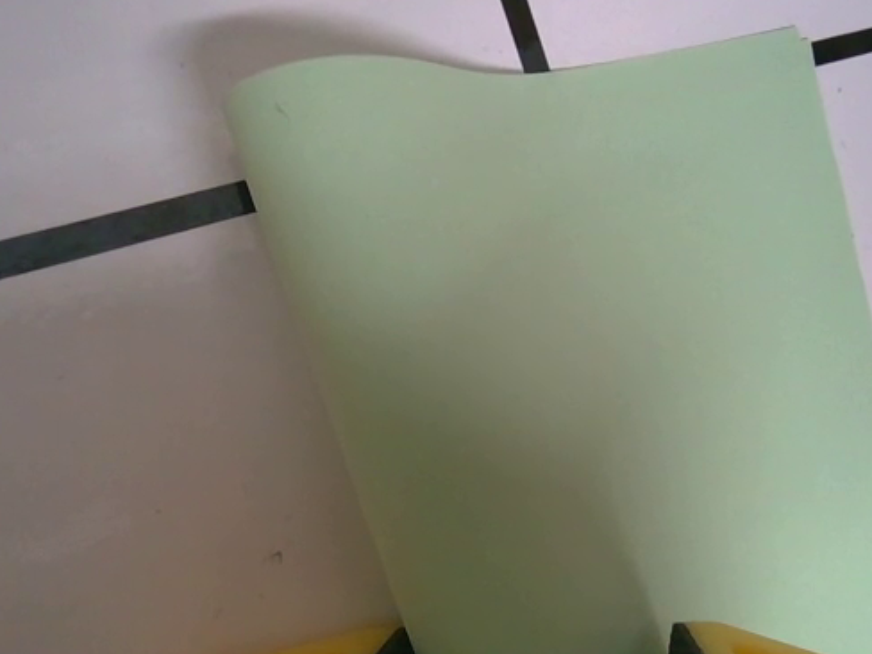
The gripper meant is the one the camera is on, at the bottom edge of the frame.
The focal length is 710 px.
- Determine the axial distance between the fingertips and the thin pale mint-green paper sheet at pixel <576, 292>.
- Approx. 0.027 metres.
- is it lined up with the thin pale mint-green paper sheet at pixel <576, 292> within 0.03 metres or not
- No.
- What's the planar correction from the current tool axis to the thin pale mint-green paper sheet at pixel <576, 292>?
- 0.005 metres to the right / 0.041 metres up.
